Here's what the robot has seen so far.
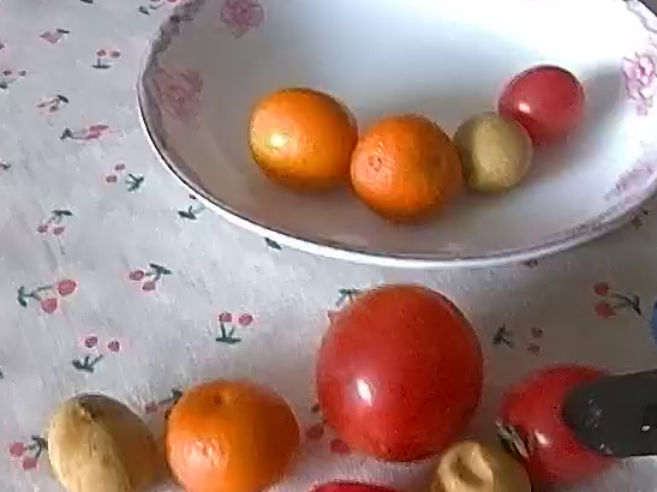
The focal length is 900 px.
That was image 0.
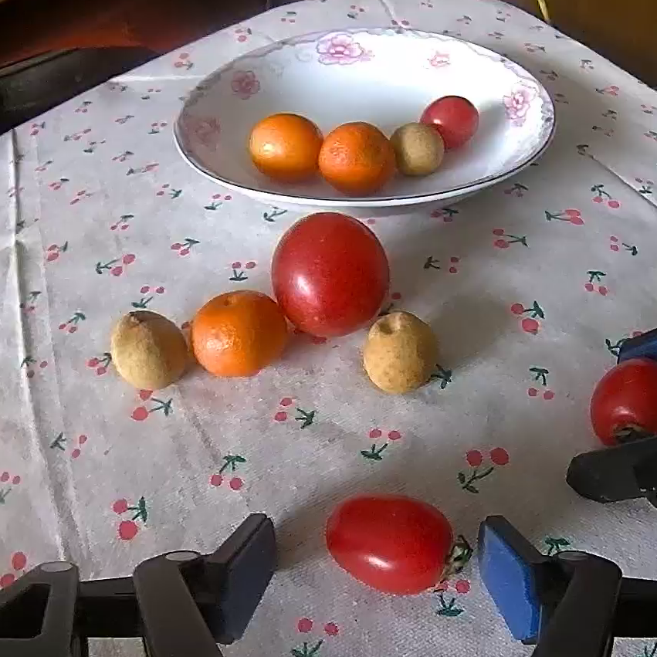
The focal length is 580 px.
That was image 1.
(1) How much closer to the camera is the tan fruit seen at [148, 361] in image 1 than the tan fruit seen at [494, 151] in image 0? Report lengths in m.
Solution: 0.088 m.
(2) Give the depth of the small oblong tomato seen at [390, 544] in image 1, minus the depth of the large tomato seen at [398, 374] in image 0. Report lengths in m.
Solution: -0.066 m.
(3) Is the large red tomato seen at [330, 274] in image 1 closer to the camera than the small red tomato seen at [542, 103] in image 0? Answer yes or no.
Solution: Yes.
